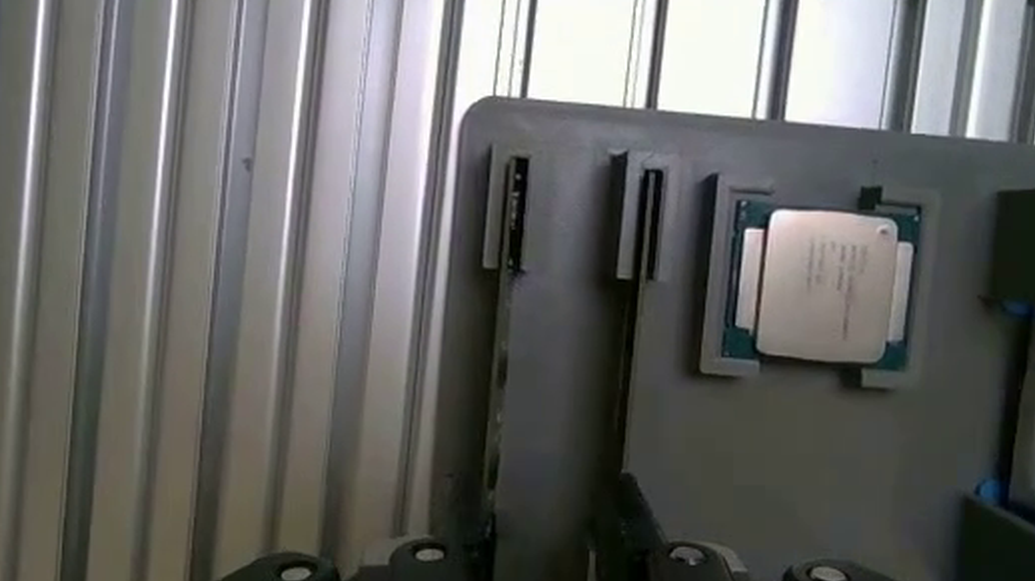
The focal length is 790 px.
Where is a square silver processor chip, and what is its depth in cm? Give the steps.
Pixel: (826, 300)
Opposite edges: (819, 359), (835, 212)
Span in the image = sqrt((835 - 819)^2 + (359 - 212)^2) = 148 px
Actual span: about 4.2 cm
Depth = focal length * actual span / span in the image = 790 * 4.2 / 148 = 22.4 cm
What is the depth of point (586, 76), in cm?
23.7
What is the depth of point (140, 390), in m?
0.239
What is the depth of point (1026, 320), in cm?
23.5
